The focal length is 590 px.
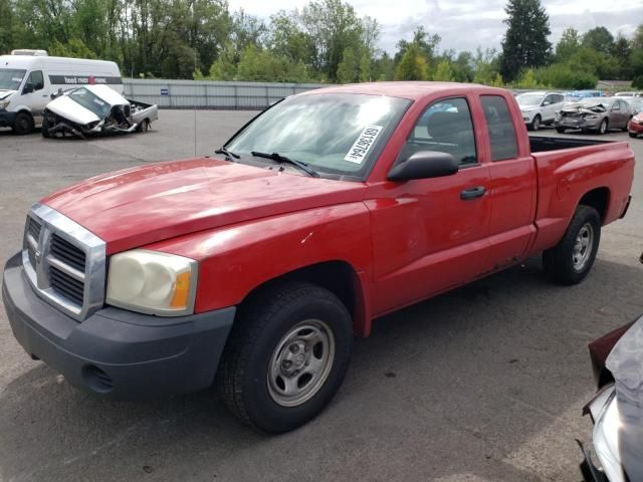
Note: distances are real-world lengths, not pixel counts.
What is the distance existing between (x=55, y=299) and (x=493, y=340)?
2982 millimetres

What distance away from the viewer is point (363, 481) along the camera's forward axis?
2.77 metres

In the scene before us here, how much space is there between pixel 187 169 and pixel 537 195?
273cm

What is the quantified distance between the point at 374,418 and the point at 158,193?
5.65ft

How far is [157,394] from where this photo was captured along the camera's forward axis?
2.67 meters

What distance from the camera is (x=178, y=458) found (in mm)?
2926

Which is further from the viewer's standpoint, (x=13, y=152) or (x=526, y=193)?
(x=13, y=152)

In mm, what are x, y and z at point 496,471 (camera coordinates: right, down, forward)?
(852, 1120, 2859)

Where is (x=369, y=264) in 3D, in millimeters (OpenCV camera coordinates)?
(273, 135, 3361)

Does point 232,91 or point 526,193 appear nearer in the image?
point 526,193

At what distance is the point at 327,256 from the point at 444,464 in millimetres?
1192

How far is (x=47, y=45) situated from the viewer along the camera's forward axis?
59.0 metres

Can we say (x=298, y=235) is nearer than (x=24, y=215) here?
Yes

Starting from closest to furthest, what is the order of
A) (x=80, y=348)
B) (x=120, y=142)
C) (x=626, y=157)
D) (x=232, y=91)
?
(x=80, y=348) < (x=626, y=157) < (x=120, y=142) < (x=232, y=91)

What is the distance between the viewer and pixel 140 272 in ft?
8.61

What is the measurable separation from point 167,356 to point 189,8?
70132mm

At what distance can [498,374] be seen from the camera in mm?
3832

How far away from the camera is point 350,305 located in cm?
350

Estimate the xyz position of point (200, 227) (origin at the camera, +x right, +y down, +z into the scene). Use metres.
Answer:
(-0.57, -0.06, 2.79)

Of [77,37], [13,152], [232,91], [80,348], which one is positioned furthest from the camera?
[77,37]

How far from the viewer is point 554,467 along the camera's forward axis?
2898mm

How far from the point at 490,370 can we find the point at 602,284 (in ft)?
7.66

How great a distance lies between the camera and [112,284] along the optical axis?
2.66m
